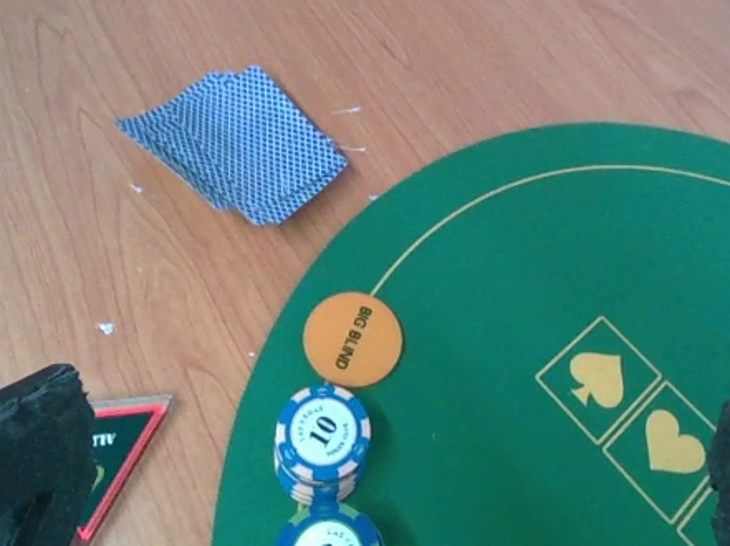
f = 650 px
gripper moves left: farther from the red-edged triangle located at (124, 424)? -> no
Which vertical direction, in this photo, should the gripper move to close the distance between itself and the red-edged triangle located at (124, 424)? -> down
do the fingertips undershoot the red-edged triangle located at (124, 424) when the gripper goes 20 cm forward? -> no
